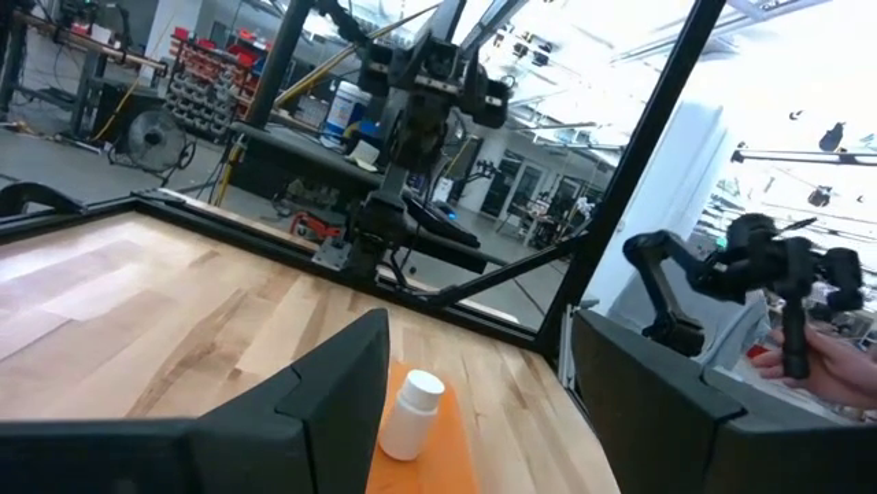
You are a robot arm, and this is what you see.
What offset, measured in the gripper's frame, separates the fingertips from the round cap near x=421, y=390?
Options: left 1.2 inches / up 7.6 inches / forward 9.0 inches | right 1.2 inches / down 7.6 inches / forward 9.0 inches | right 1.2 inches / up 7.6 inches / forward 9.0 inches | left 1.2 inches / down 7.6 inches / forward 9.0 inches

left 1.2 inches / down 7.6 inches / forward 9.0 inches

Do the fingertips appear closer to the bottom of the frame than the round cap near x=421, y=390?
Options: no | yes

no

